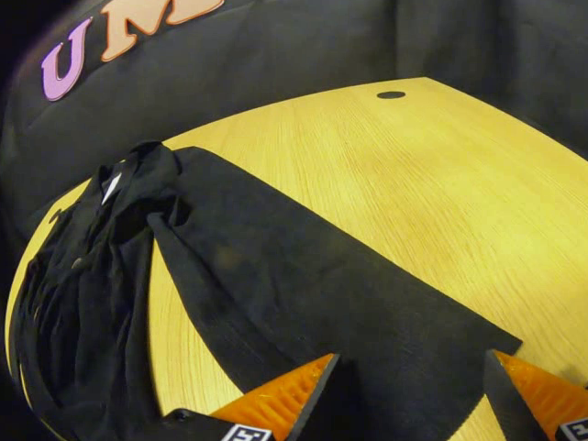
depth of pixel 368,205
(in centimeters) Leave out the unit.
23.5

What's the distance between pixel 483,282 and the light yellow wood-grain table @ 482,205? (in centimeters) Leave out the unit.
8.5

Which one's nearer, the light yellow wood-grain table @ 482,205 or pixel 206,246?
light yellow wood-grain table @ 482,205

